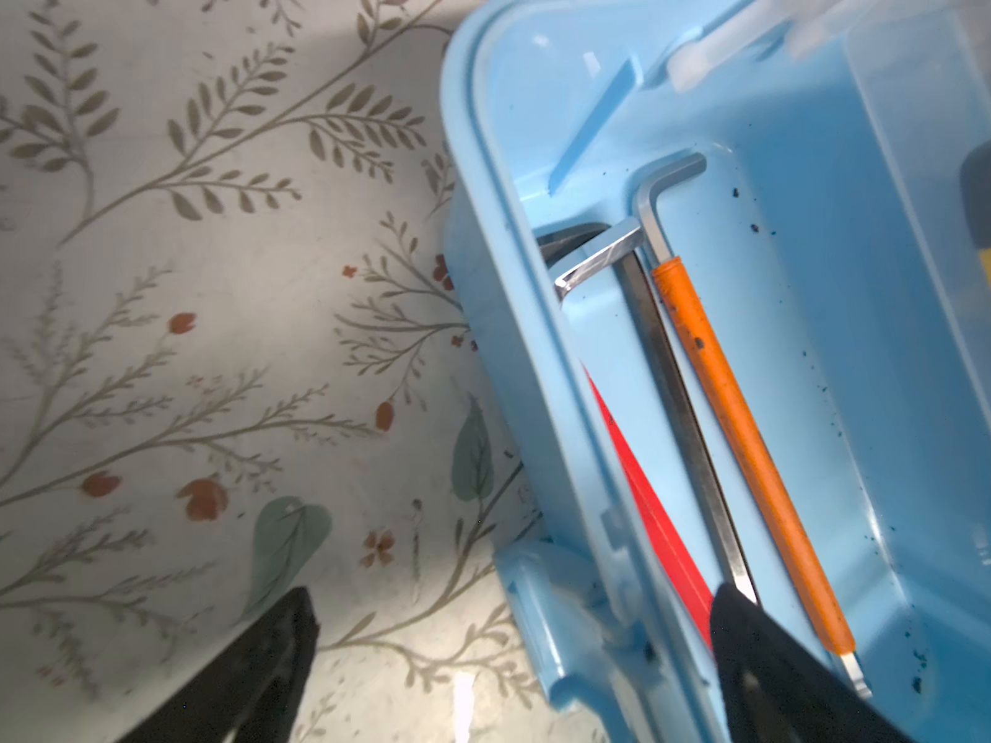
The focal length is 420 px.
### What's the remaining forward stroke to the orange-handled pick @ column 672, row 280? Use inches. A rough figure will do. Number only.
3

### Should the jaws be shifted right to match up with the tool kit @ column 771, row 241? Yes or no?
yes

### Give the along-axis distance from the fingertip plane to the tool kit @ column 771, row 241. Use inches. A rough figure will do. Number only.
5

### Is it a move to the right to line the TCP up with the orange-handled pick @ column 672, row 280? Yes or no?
yes

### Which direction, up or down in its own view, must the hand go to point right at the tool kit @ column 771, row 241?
up

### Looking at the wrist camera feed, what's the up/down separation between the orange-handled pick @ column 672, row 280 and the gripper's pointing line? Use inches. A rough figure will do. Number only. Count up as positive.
2

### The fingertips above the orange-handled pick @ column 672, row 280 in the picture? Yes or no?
no

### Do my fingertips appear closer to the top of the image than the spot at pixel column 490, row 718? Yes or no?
yes

